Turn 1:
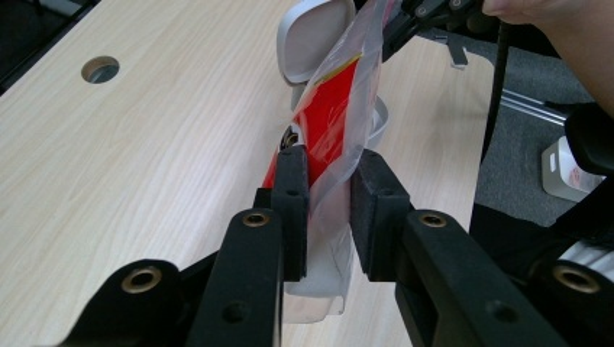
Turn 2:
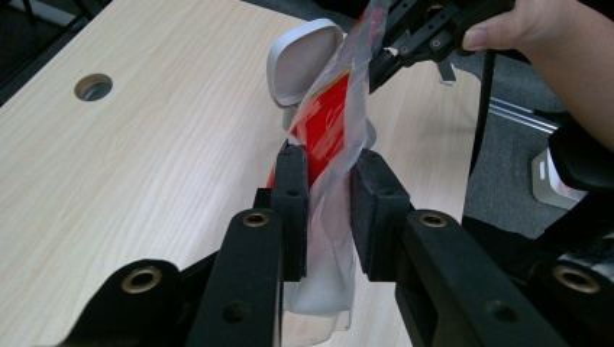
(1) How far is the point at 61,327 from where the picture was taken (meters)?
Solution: 0.303 metres.
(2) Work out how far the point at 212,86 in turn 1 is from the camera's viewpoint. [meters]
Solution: 0.424 metres.
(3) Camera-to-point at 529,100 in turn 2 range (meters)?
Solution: 1.302 metres.
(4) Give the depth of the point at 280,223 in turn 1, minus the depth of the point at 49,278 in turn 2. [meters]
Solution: -0.245 metres.
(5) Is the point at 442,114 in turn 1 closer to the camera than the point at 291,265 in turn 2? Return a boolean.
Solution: False
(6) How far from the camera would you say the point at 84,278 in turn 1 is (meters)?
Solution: 0.314 metres.
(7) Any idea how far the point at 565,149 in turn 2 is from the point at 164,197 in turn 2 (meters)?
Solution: 0.480 metres.
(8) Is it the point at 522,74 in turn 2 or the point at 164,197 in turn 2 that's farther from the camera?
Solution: The point at 522,74 in turn 2.
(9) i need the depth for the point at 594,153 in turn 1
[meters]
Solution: 0.348 metres.
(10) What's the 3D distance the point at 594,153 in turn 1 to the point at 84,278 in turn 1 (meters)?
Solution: 0.561 metres.
